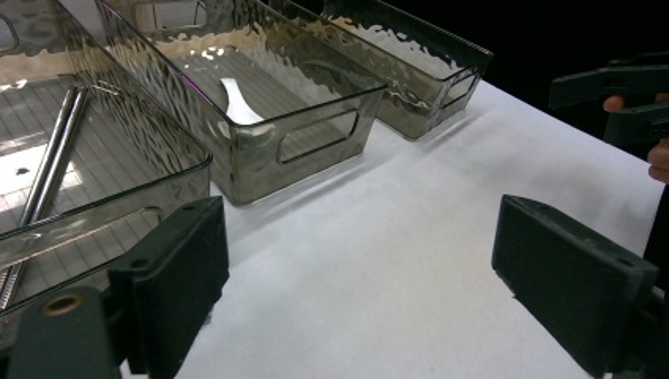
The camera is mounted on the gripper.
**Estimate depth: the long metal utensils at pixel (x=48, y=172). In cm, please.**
24.6 cm

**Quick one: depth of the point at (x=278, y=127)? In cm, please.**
23.3 cm

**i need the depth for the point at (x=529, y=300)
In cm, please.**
7.9 cm

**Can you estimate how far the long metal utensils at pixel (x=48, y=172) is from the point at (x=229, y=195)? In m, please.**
0.129 m

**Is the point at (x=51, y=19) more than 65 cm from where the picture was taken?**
no

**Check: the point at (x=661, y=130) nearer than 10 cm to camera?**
no

